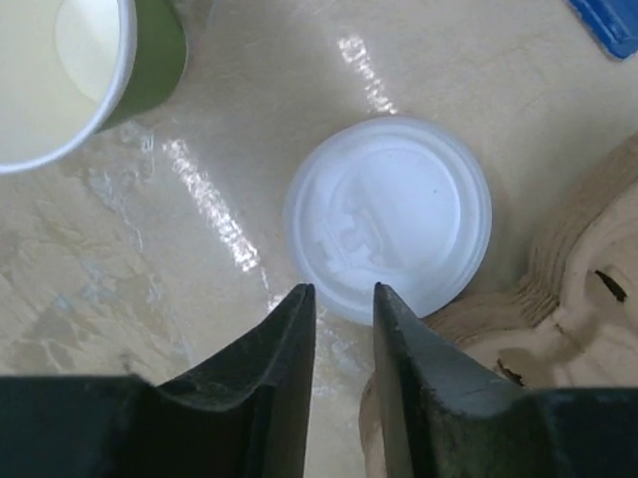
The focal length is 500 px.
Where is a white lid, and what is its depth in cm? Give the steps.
Location: (389, 206)
Edge pixels: (286, 233), (490, 204)
Size in pixels = sqrt((490 - 286)**2 + (233 - 204)**2) = 206 px
Real size ~ 9.4 cm
Distance = focal length * real size / size in pixels = 500 * 9.4 / 206 = 22.8 cm
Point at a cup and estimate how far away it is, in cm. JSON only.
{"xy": [59, 41], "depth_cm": 23.0}
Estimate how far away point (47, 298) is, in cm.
26.9
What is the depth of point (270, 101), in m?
0.245
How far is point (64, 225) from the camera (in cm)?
25.9
